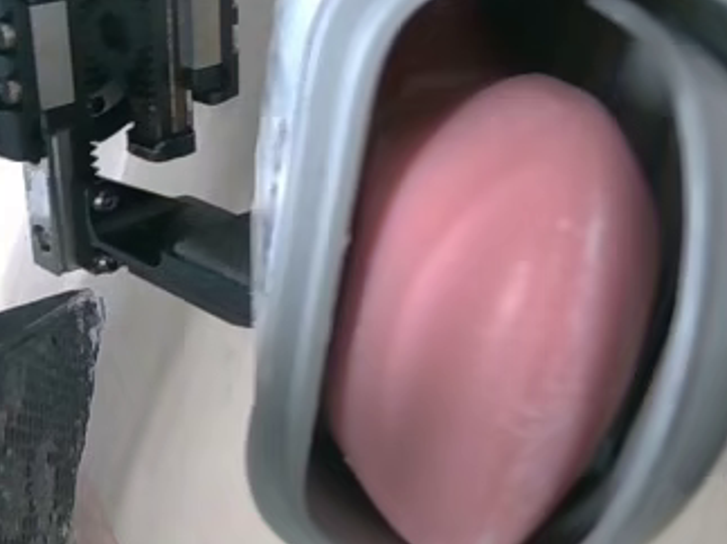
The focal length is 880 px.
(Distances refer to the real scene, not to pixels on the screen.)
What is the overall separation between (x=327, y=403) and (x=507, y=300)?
0.064 ft

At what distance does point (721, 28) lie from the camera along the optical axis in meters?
0.08

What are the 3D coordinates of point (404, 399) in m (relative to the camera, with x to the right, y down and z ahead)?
(0.003, 0.010, 0.067)

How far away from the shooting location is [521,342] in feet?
0.21

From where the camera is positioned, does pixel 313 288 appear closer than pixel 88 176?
Yes

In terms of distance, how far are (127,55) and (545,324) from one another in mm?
130

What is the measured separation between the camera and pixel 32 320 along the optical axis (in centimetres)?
8.2

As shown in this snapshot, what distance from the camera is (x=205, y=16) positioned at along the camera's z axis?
173 mm

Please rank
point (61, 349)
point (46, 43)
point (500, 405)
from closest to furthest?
point (500, 405) < point (61, 349) < point (46, 43)

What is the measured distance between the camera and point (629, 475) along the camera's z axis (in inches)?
2.99

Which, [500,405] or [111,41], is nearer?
[500,405]

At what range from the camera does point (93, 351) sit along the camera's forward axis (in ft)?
0.32

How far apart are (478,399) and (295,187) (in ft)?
0.07

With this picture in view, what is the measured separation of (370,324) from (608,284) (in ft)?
0.06

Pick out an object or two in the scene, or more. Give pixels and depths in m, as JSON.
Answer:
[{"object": "pink soap bar", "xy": [498, 315], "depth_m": 0.063}]

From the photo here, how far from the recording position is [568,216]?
0.06 meters

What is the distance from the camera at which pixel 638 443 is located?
0.07 metres

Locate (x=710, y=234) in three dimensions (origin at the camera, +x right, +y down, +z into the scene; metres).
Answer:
(0.028, -0.003, 0.071)
